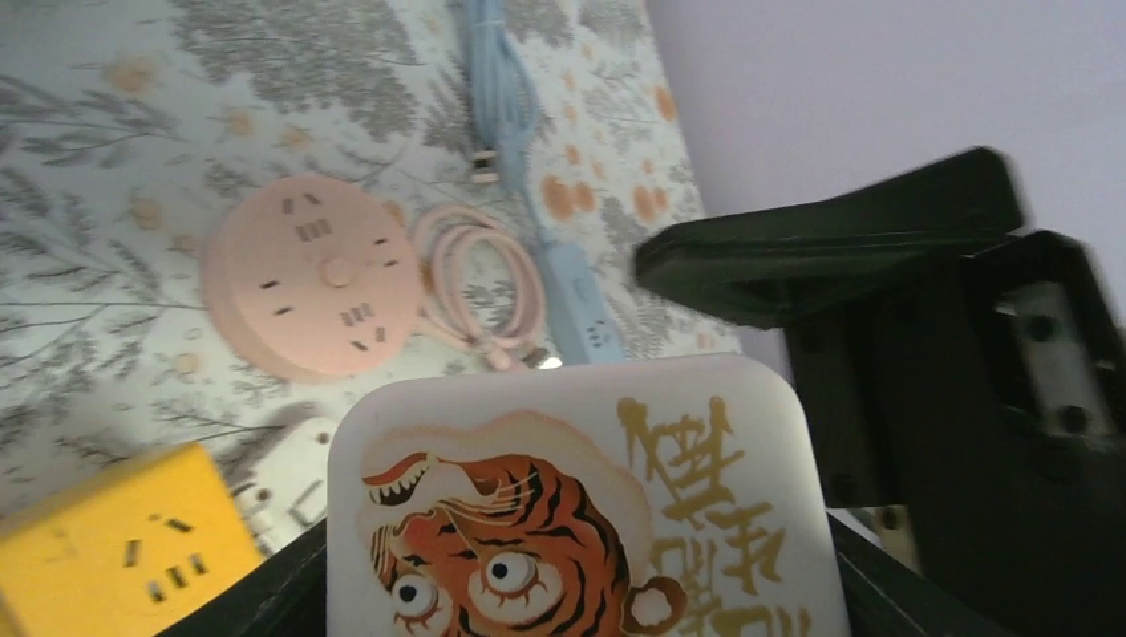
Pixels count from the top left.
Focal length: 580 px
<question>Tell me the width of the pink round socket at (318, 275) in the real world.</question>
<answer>Approximately 10.6 cm</answer>
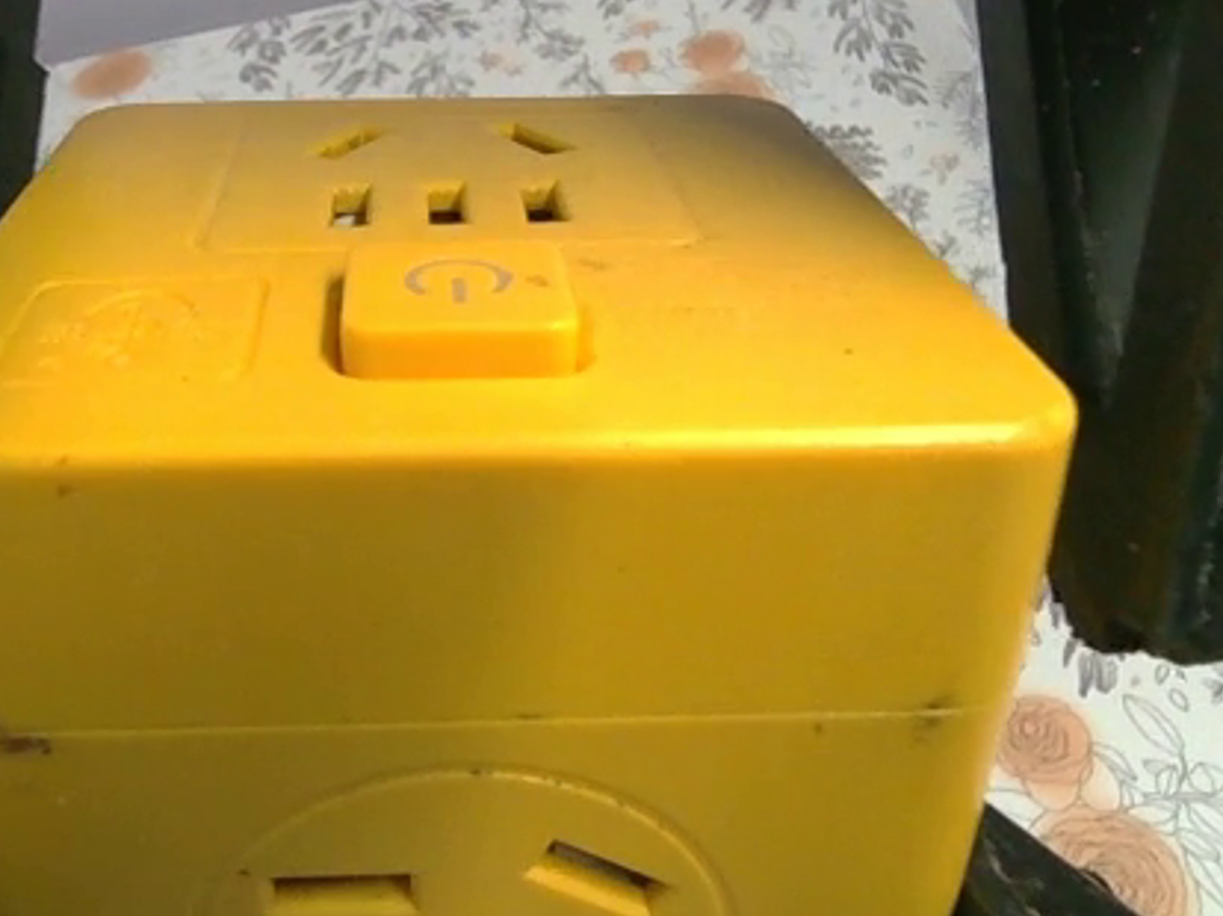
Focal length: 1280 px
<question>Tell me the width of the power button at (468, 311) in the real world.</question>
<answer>Approximately 1.2 cm</answer>
